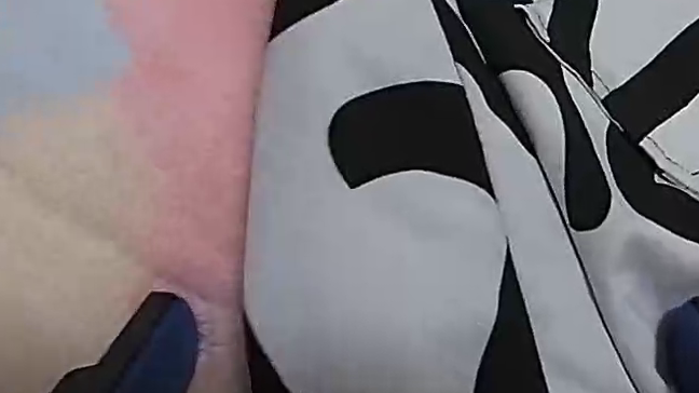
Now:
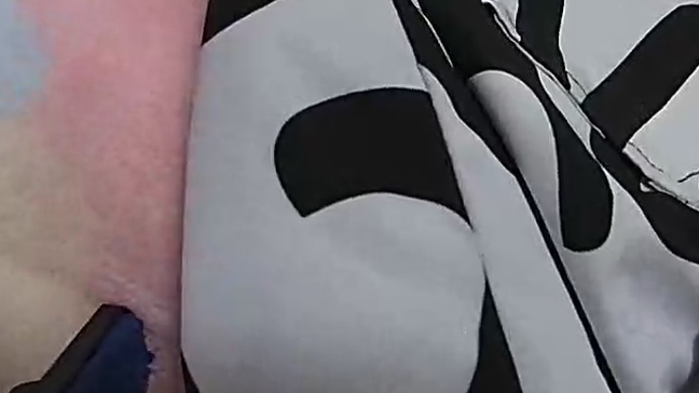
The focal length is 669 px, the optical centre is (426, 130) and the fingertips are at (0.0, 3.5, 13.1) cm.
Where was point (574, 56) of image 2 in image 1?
[601, 57]
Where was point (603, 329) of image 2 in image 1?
[606, 299]
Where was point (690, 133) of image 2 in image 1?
out of view
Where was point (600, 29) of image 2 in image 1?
[629, 33]
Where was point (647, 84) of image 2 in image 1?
[670, 85]
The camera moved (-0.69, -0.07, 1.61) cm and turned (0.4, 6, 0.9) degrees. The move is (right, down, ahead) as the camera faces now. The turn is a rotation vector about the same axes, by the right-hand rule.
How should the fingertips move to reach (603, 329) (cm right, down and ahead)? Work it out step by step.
In image 1: (606, 299)
Lens distortion: large, but it has little effect on this depth
Corrected for the turn = (606, 299) rotated by (-0.4, -6, -0.9) degrees = (536, 298)
Disparity in x = 536 - 603 = -67 px
Pixels from centre = 536 - 426 = 110 px
Depth = (focal length · move right - pixels from centre · move ahead) / disparity = (669 · (-0.69) - 110 · 1.61) / (-67) = (-461.61 - 177.1) / (-67) = -638.71 / (-67) = 9.5 cm
Right of the camera ≈ 2.7 cm
Down from the camera ≈ 3.0 cm
Offset = (right, down, depth) - fingertips = (2.7, 3.0, 9.5) - (0.0, 3.5, 13.1) = (2.7, -0.5, -3.6) cm
Is that point where the fingertips would close? maybe
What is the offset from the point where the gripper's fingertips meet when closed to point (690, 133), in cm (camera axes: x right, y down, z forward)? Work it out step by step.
In image 1: out of view, so can't triangulate
Estimated depth ≈ 14.3 cm
Right of the camera ≈ 6.0 cm
Down from the camera ≈ 0.1 cm
Offset = (right, down, depth) - fingertips = (6.0, 0.1, 14.3) - (0.0, 3.5, 13.1) = (6.0, -3.4, 1.2) cm
Is that point where the fingertips would close? no
